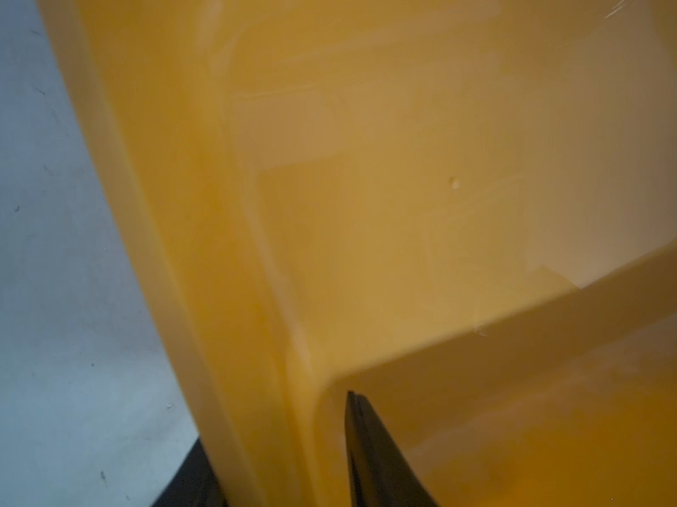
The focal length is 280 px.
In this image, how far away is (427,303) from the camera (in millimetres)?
129

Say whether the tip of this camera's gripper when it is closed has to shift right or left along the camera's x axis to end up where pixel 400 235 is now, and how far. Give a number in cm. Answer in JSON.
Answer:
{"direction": "right", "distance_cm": 3.6}

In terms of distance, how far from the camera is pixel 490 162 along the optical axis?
12.9cm

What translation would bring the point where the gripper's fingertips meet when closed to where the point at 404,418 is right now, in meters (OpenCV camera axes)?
(0.040, 0.020, 0.037)

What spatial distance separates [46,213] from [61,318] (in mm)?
44

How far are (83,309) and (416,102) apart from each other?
0.545 ft

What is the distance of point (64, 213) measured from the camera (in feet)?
0.365

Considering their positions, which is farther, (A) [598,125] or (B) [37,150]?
(A) [598,125]

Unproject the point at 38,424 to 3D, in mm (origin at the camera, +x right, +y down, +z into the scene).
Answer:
(-135, 72, 114)

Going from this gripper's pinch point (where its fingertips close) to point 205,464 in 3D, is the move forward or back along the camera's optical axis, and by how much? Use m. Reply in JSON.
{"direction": "back", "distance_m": 0.033}

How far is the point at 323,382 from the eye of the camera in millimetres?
126

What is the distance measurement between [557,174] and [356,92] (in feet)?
0.309

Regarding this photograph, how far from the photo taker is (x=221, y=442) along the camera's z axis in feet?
0.237

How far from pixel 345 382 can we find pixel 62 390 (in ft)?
0.415

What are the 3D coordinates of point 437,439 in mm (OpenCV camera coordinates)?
(43, 78, 134)

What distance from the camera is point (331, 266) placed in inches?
4.76

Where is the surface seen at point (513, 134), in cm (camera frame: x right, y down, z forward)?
(7.4, -4.8, 13.0)

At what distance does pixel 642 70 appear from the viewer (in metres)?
0.137

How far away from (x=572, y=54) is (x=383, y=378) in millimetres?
152

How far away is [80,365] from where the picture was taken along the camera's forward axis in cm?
11.6

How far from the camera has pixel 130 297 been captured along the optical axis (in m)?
0.118

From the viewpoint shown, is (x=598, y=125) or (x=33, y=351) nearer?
(x=33, y=351)

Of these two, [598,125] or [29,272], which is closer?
[29,272]

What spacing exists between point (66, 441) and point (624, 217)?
26.7cm

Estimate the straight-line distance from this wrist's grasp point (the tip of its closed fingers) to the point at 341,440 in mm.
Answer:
44
